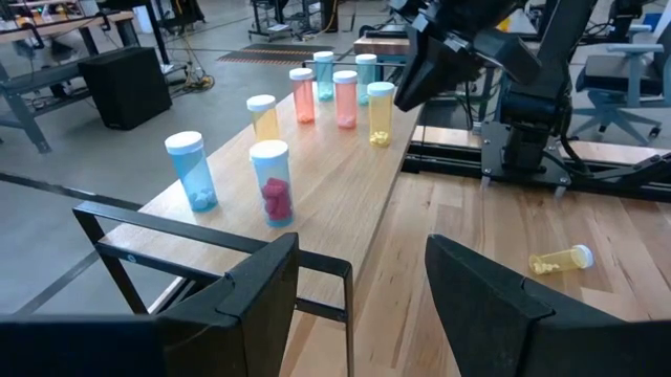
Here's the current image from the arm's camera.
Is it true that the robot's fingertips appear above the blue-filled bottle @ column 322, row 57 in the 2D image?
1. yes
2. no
2
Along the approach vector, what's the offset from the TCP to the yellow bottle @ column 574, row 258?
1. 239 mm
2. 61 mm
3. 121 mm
1
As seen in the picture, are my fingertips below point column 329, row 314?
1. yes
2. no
2
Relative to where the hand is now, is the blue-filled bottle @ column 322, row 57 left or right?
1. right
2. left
2
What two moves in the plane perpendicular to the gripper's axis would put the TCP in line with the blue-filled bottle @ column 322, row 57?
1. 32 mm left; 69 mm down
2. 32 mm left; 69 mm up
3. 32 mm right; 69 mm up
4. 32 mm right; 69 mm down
2
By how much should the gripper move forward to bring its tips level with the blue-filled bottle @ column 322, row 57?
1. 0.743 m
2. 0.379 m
2
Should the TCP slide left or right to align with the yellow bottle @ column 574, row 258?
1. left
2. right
2
